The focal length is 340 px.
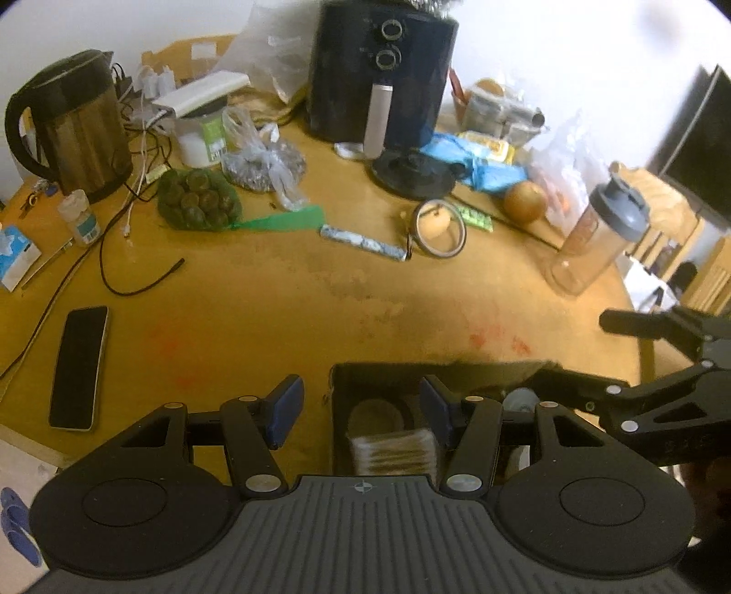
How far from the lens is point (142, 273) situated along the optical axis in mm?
382

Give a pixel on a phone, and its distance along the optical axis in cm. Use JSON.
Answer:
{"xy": [80, 368], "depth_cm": 28.9}

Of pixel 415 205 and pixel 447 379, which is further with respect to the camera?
pixel 415 205

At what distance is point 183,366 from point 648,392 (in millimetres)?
386

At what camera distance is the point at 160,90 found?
59.1 cm

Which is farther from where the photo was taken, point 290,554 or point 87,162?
point 87,162

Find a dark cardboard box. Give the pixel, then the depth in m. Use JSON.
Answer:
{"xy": [379, 371], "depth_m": 0.289}

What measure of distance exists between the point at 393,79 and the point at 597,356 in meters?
0.539

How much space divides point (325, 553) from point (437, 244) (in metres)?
0.467

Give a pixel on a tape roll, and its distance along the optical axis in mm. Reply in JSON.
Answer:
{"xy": [376, 411], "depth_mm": 312}

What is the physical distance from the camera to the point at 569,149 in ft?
1.566

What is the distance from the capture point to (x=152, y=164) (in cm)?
51.0

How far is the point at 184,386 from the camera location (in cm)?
31.5

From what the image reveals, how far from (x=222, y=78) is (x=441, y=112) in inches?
21.91

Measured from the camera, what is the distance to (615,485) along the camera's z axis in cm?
4.8

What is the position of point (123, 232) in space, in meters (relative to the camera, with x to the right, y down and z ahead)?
(-0.360, -0.110, 0.415)

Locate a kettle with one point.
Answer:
(76, 128)

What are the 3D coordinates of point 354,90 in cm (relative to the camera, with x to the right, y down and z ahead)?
(-1.2, -36.3, 49.3)

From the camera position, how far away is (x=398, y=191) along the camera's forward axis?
520mm

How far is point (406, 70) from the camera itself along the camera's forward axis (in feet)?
1.505

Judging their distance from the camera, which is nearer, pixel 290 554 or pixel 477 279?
pixel 290 554
